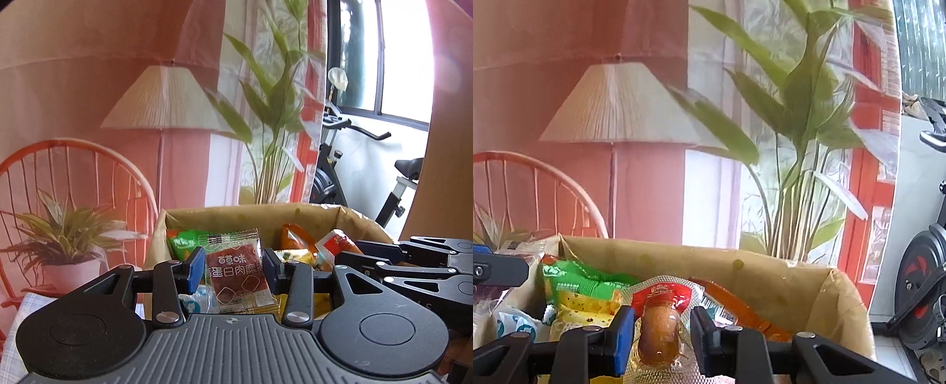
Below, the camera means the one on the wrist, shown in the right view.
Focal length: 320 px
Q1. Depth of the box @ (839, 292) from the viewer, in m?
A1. 0.236 m

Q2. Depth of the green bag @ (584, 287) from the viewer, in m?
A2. 0.272 m

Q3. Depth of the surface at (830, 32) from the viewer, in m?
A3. 0.471 m

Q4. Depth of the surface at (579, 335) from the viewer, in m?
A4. 0.080 m

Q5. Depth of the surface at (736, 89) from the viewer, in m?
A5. 0.476 m

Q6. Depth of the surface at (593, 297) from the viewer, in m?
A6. 0.258 m

